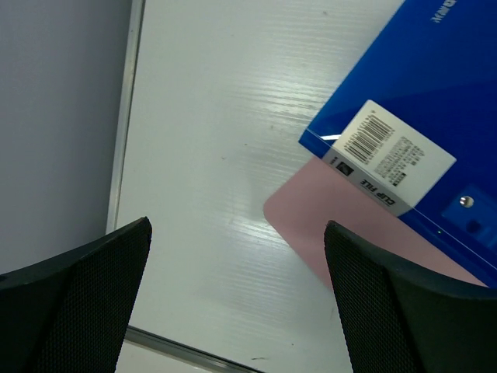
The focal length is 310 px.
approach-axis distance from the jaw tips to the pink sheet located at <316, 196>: 6.7cm
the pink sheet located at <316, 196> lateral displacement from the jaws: right: 5.9cm
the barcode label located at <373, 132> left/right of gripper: right
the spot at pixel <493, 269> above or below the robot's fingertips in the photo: below
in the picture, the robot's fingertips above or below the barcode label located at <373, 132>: below
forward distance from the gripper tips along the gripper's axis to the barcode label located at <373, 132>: 8.4cm
